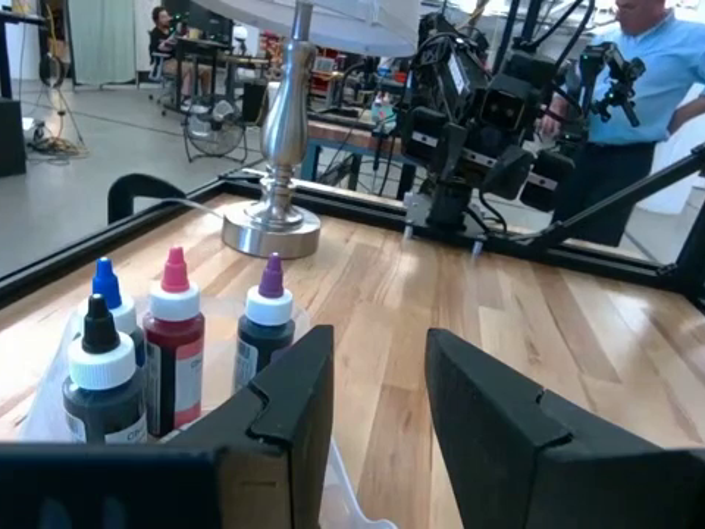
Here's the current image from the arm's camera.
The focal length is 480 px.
Q1. what's the forward distance to the red-capped food coloring bottle at <174, 321> from the fingertips along the tool axis
Report lengths in centimeters. Number only.
A1. 14.0

Q2. gripper has to go right for the red-capped food coloring bottle at <174, 321>?
A2. no

Q3. Sideways distance, fingertips to the purple-topped bottle at <265, 324>, in centimeters? Number only. Positive means left.
A3. 5.7

Q4. what depth is the purple-topped bottle at <265, 324> at
Report lengths in centimeters. Number only.
A4. 27.4

